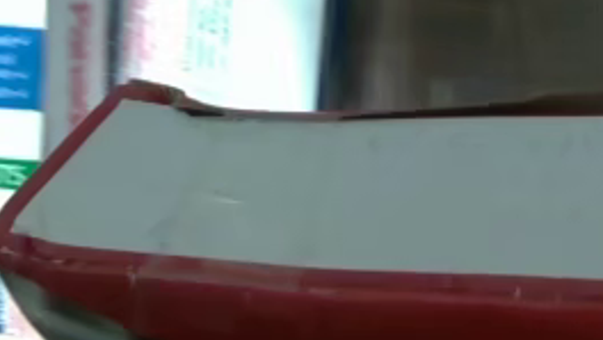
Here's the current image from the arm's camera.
more distant: point (247, 106) or point (336, 300):
point (247, 106)
point (26, 49) distance from viewpoint:
14 centimeters
real distance point (599, 35) to point (515, 53):
2 centimeters
Distance (point (254, 55), point (247, 106)):
1 centimeter
depth reading for point (515, 53):
18 centimeters
